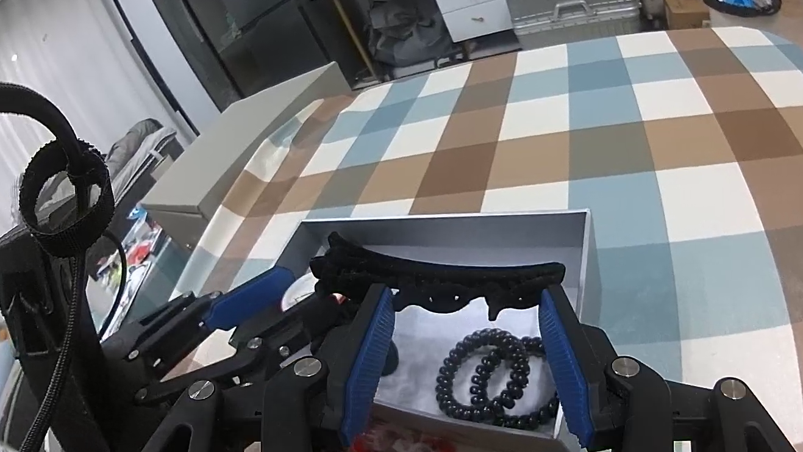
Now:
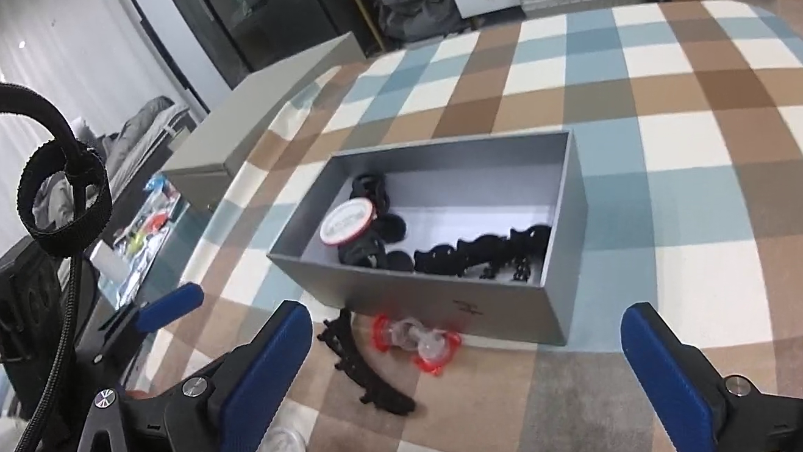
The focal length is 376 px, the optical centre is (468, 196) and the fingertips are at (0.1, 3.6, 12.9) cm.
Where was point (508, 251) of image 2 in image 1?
[509, 355]
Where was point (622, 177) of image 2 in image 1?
[640, 249]
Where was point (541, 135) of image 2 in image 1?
[554, 215]
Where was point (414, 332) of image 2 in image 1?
[401, 442]
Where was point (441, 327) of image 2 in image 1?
[431, 435]
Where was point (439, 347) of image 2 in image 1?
out of view
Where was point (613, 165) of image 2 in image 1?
[629, 234]
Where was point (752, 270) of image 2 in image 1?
[787, 361]
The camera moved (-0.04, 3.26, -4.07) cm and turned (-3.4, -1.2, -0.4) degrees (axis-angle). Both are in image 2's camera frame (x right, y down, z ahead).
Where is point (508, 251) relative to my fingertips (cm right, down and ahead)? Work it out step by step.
Match in image 1: (509, 355)
Lens distortion: too large to triangulate
Depth by eye ≈ 19.8 cm
Right of the camera = (x - centre x) × depth / focal length = (508 - 468) × 19.8 / 376 = 2.1 cm
Down from the camera = (y - centre y) × depth / focal length = (251 - 196) × 19.8 / 376 = 2.9 cm
From the fingertips = (right, down, depth) - fingertips = (2.1, 2.9, 19.8) - (0.1, 3.6, 12.9) = (2.0, -0.7, 6.9) cm
If I closed now, would that point be between the fingertips? no
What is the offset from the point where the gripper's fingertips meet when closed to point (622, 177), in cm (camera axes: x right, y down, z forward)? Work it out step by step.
Match in image 1: (640, 249)
Lens distortion: too large to triangulate
Depth by eye ≈ 24.1 cm
Right of the camera ≈ 10.4 cm
Down from the camera ≈ -1.3 cm
From the fingertips = (right, down, depth) - fingertips = (10.4, -1.3, 24.1) - (0.1, 3.6, 12.9) = (10.3, -4.9, 11.2) cm
If I closed now, would that point be between the fingertips? no
